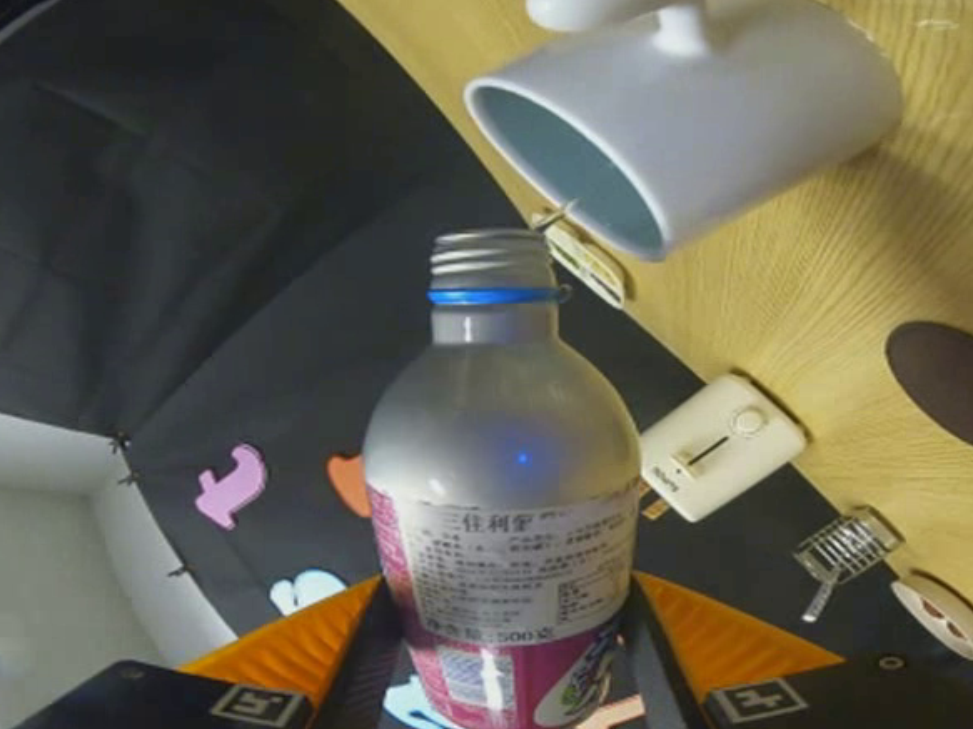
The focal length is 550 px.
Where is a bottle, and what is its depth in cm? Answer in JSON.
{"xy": [498, 451], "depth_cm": 9.8}
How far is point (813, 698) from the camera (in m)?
0.06
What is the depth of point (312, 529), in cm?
83.9
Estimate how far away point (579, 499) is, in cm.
10.1
